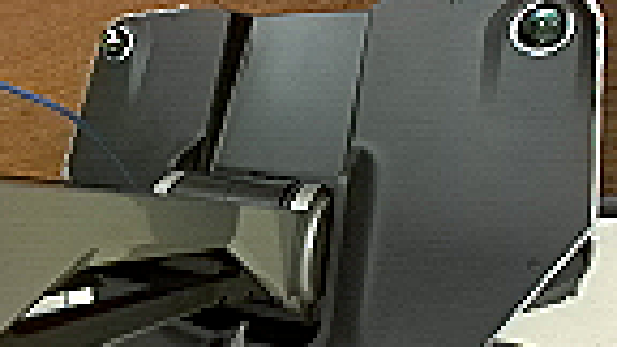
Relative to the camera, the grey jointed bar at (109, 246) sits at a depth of 18.4 cm.
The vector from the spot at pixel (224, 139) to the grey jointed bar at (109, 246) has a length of 34.2 cm.
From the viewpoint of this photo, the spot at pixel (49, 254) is 15.9 cm away.
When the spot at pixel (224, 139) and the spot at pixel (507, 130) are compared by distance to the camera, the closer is the spot at pixel (507, 130).
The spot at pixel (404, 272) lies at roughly 38.6 cm from the camera.
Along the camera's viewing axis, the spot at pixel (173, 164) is 49.3 cm out.
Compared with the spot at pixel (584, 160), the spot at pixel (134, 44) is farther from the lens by 19.4 cm.
